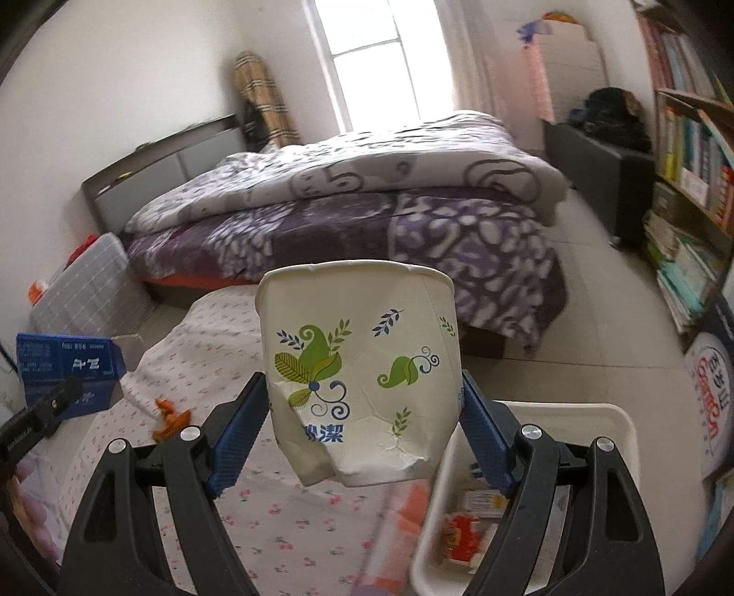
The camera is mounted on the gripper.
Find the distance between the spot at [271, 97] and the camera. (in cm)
Looks like 205.9 centimetres.
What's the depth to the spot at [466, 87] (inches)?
62.1 inches from the camera.
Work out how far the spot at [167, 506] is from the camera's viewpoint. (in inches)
Estimated at 9.0 inches.
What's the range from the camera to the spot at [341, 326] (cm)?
9.9 centimetres from the camera.
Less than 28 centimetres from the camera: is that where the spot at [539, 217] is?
No.
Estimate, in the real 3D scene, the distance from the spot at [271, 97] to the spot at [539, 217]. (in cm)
Around 268.1 centimetres.
